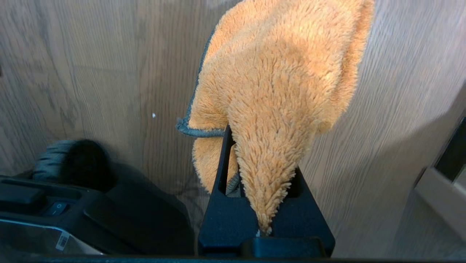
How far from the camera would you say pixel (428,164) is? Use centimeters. 49.7 centimeters.
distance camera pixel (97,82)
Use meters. 0.463 meters.
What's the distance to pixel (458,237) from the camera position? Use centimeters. 57.2 centimeters.
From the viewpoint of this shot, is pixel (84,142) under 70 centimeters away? Yes.
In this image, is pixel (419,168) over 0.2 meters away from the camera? Yes.
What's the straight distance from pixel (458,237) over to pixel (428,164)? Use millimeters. 249 millimeters.
